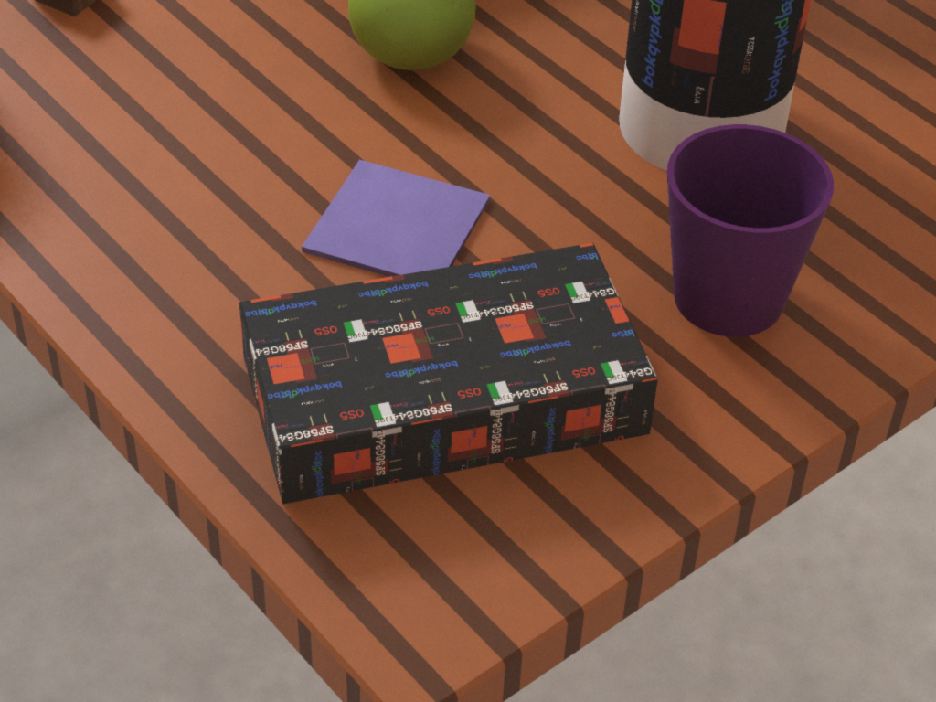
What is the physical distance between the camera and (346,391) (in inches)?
31.27

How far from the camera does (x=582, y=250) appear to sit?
861 mm

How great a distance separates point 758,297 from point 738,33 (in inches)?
5.26

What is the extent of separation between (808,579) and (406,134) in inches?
42.94

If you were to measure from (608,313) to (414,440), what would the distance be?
11.0 cm

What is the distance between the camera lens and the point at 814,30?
1050 mm

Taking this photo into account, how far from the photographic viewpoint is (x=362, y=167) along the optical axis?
950mm

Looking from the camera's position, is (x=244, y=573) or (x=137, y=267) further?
(x=137, y=267)

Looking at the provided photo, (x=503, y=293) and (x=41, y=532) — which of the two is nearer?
(x=503, y=293)

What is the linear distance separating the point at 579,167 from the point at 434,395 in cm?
21.4

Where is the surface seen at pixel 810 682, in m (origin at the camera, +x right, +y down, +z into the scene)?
(0.340, 0.329, 1.843)

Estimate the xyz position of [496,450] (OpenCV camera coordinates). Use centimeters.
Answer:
(1.3, 4.3, 81.0)

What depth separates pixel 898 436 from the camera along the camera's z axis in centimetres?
207.7

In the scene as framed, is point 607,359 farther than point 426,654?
Yes

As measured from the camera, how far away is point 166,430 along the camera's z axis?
0.826 meters

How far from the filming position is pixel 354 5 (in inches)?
38.80

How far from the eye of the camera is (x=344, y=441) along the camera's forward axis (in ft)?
2.556
